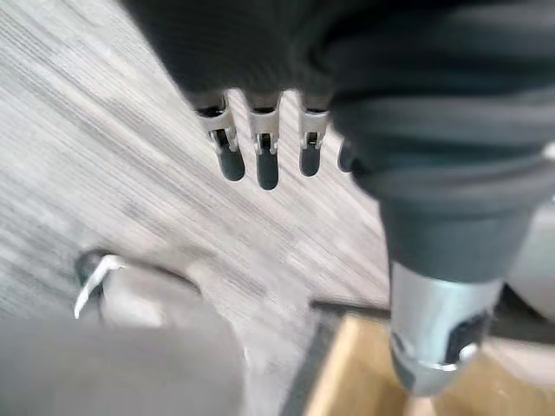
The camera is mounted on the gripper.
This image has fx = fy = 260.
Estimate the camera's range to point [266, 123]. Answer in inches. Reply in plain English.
Maybe 5.2 in.
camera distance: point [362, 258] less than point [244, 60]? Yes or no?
No
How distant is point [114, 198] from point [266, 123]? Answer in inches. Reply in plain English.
It comes to 16.6 in.
